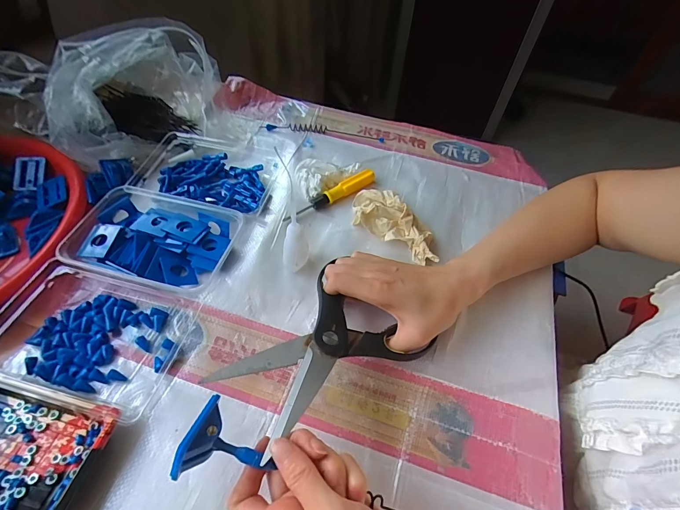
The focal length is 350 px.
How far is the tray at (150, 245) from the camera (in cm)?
38.5
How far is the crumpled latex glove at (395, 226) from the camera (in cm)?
42.2
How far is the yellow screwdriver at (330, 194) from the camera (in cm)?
45.3
